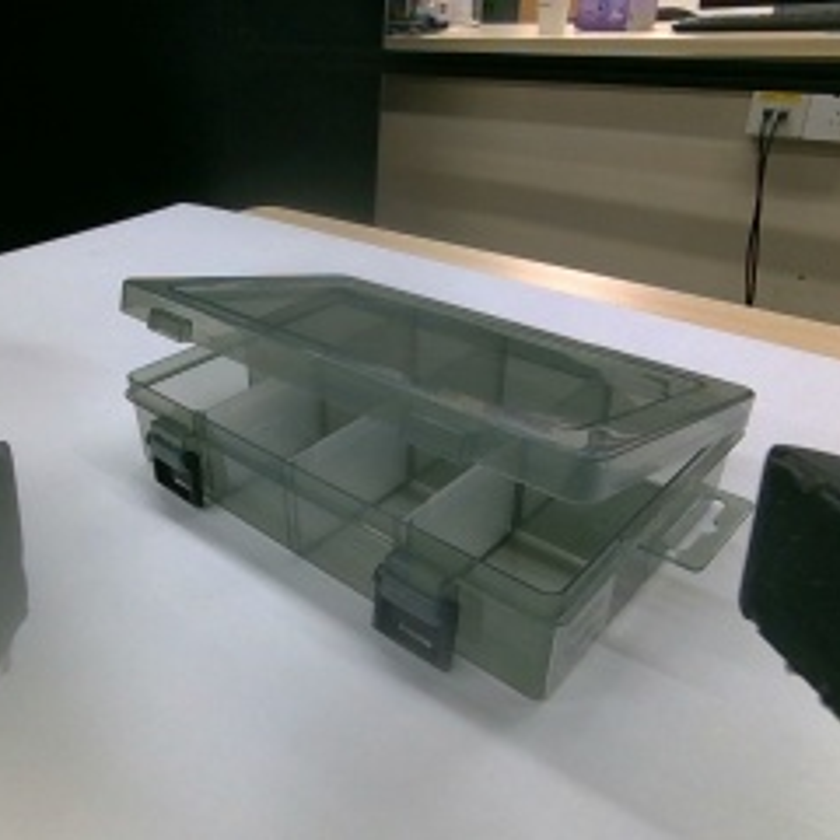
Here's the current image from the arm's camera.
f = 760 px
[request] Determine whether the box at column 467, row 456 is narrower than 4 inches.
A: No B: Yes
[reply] A
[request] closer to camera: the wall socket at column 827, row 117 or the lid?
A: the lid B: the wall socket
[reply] A
